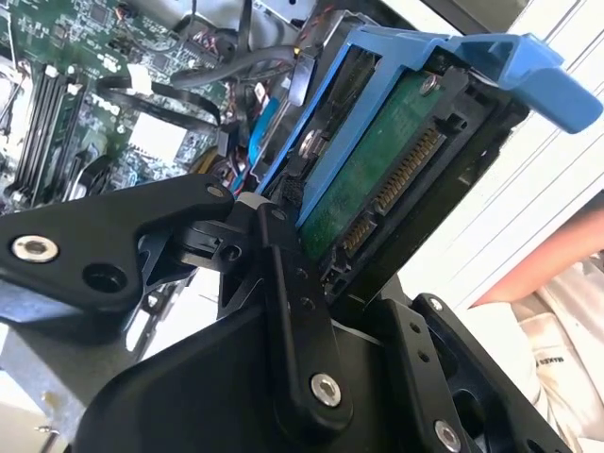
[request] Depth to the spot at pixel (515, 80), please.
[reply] It's 0.072 m away.
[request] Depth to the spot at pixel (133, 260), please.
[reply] It's 0.071 m away.
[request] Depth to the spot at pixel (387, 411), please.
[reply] It's 0.076 m away.
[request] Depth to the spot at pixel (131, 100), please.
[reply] It's 0.212 m away.
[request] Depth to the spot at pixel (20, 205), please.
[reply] It's 0.389 m away.
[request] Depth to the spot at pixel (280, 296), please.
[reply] It's 0.081 m away.
